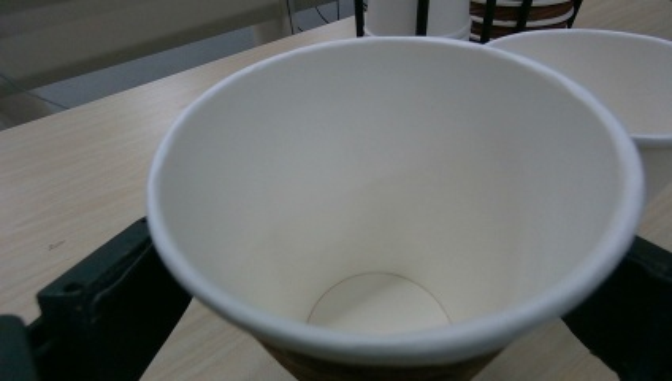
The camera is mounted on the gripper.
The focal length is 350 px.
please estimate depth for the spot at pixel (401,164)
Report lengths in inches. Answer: About 4.2 inches.
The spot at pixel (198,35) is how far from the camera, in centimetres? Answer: About 133.2 centimetres.
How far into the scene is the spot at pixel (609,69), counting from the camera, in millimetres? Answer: About 130 millimetres.
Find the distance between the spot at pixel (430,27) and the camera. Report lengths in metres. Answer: About 0.212 metres.
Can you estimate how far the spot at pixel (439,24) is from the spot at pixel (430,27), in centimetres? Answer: About 0.6 centimetres.
